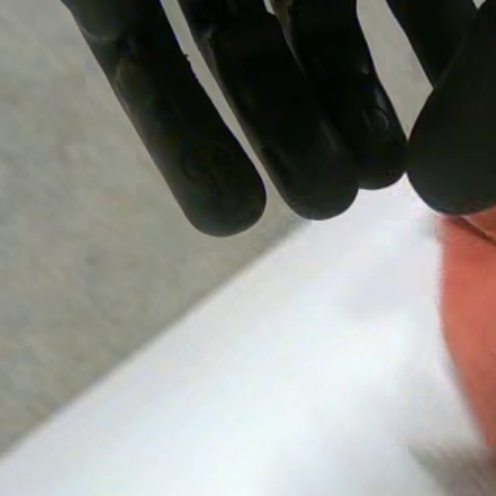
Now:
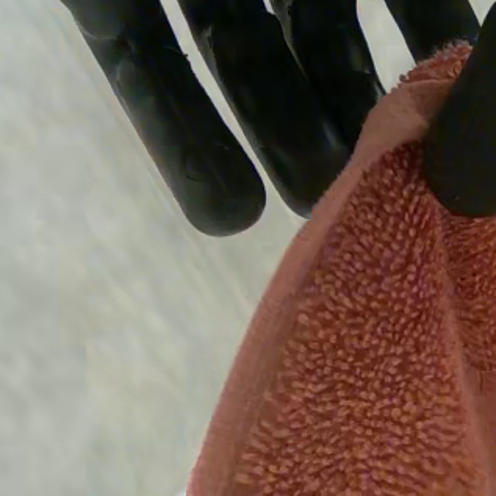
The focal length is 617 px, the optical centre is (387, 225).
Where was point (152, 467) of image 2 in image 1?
[154, 281]
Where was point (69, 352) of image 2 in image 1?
[50, 157]
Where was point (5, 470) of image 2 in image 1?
out of view
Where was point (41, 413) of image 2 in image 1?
[26, 223]
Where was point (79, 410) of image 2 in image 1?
[67, 220]
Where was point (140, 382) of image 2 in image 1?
[132, 191]
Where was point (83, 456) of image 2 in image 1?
[78, 268]
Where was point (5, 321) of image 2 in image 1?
out of view
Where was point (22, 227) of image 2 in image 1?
out of view
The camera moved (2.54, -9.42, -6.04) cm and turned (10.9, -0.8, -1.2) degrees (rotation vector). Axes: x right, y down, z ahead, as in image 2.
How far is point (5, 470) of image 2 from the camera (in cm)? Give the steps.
Match in image 1: out of view, so can't triangulate
Depth ≈ 60.6 cm
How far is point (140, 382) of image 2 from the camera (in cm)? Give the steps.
Match in image 1: (132, 191)
Lens distortion: small
Corrected for the turn = (132, 191) rotated by (-10.9, 0.8, 1.2) degrees = (140, 303)
Shift in y = 303 - 382 = -79 px
Pixels from centre = 303 - 225 = 78 px
Depth = (focal length × move down - pixels from centre × move ahead) / shift = (617 × (-9.42) - 78 × (-6.04)) / (-79) = (-5812.14 - (-471.12)) / (-79) = -5341.02 / (-79) = 67.6 cm
